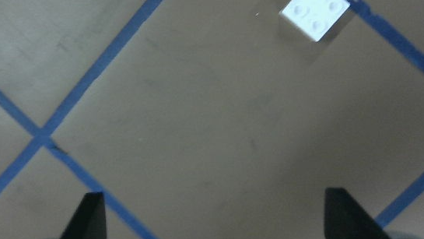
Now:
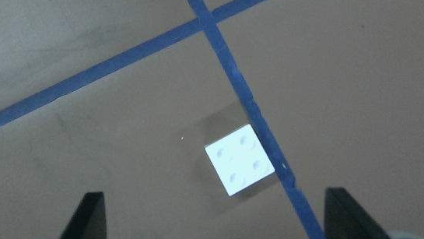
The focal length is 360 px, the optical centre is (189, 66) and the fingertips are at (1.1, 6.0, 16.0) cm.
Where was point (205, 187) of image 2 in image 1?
[292, 45]
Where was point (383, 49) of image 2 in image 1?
out of view
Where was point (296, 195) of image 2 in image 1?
[374, 20]
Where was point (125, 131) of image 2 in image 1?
[207, 29]
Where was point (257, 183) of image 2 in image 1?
[338, 21]
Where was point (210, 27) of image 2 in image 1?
out of view
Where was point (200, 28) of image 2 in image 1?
out of view
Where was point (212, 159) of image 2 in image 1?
[292, 18]
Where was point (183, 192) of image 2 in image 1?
[276, 55]
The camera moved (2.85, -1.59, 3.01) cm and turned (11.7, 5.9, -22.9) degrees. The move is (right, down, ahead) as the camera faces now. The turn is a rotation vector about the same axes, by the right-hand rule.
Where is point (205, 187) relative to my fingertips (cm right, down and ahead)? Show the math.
Same point in image 1: (292, 45)
Lens distortion: small
With the camera's turn undone = (292, 45) rotated by (-11.7, -5.9, 22.9) degrees = (241, 151)
Disparity in x = 241 - 205 = 36 px
Pixels from centre = 241 - 189 = 52 px
Depth = (focal length × move right - pixels from centre × move ahead) / disparity = (360 × 2.85 - 52 × 3.01) / 36 = (1026 - 156.52) / 36 = 869.48 / 36 = 24.2 cm
Right of the camera = (x - centre x) × depth / focal length = (205 - 189) × 24.2 / 360 = 1.1 cm
Down from the camera = (y - centre y) × depth / focal length = (187 - 66) × 24.2 / 360 = 8.1 cm
From the fingertips = (right, down, depth) - fingertips = (1.1, 8.1, 24.2) - (1.1, 6.0, 16.0) = (0.0, 2.1, 8.2) cm
Between the fingers? no
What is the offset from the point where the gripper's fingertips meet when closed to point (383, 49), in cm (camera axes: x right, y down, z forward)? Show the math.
Same point in image 1: out of view, so can't triangulate
Estimated depth ≈ 25.0 cm
Right of the camera = (x - centre x) × depth / focal length = (383 - 189) × 25.0 / 360 = 13.5 cm
Down from the camera = (y - centre y) × depth / focal length = (49 - 66) × 25.0 / 360 = -1.2 cm
From the fingertips = (right, down, depth) - fingertips = (13.5, -1.2, 25.0) - (1.1, 6.0, 16.0) = (12.4, -7.2, 9.0) cm
Between the fingers? no
